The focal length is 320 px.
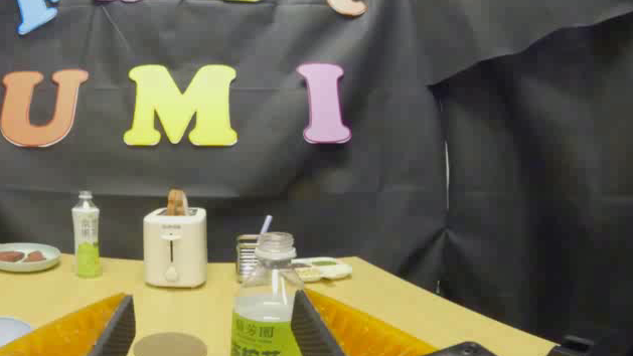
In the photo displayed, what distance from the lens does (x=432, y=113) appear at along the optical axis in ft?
3.12

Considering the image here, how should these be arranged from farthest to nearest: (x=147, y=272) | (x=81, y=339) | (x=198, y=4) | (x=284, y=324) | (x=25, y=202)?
(x=198, y=4)
(x=25, y=202)
(x=147, y=272)
(x=284, y=324)
(x=81, y=339)

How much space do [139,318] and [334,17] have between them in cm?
108.6

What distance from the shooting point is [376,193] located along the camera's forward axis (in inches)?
36.80

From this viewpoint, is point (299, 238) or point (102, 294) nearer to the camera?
point (102, 294)

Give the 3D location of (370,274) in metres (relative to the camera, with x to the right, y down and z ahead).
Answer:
(0.137, 0.247, 0.711)

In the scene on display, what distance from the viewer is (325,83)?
93.7 centimetres

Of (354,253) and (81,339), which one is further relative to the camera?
(354,253)

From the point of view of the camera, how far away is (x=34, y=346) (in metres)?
0.06

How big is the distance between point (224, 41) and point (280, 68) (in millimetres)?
201

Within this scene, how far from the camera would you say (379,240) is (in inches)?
36.34

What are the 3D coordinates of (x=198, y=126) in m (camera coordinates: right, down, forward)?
(-0.329, -0.170, 0.865)

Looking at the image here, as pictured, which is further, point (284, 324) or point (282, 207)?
point (282, 207)

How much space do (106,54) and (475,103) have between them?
44.44 inches

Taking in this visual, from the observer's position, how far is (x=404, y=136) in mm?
941

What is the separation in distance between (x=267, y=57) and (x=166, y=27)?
344mm

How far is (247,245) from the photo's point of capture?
642 mm

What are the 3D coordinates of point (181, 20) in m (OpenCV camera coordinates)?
(-0.392, -0.582, 0.851)

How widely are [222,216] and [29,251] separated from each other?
21.25 inches

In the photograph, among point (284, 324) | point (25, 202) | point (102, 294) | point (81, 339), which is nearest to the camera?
point (81, 339)

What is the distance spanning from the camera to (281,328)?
189 mm

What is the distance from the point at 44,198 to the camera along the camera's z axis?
0.70m

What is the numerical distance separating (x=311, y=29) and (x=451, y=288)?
3.263ft
